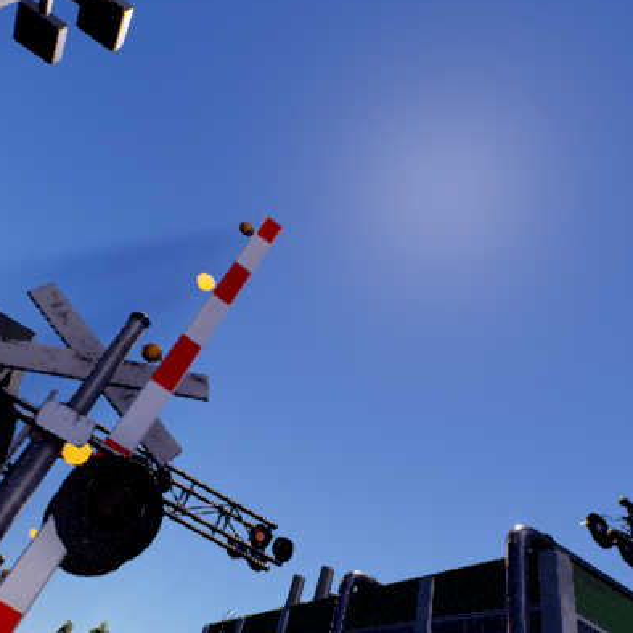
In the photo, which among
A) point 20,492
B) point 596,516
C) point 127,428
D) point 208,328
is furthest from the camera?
point 596,516

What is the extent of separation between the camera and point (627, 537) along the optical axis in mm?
11044

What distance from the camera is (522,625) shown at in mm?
21845

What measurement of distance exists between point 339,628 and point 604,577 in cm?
1544

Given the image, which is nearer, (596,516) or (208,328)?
(208,328)

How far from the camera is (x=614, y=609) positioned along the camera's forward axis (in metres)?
24.4

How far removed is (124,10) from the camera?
7290 millimetres

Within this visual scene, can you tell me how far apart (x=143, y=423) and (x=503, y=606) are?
26170mm

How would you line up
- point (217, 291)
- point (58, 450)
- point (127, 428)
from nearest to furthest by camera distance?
point (58, 450) < point (127, 428) < point (217, 291)

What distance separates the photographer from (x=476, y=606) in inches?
1021

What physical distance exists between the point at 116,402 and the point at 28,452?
1074cm

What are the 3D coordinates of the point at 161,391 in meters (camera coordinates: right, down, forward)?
(-1.39, 0.67, 4.46)

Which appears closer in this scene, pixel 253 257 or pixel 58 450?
pixel 58 450

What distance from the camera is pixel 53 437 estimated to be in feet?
12.1

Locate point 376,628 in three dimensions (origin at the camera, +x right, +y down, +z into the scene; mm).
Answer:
(3464, 18708, 30737)

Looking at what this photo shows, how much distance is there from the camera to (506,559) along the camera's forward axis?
952 inches

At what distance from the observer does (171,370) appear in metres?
4.63

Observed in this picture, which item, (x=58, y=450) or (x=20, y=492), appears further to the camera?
(x=58, y=450)

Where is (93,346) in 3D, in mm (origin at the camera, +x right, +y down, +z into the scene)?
(-2024, 276, 4494)

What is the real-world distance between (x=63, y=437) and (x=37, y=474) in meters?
0.30

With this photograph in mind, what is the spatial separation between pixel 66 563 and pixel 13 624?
57 cm

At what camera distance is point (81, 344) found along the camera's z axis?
14.5ft

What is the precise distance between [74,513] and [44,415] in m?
0.77
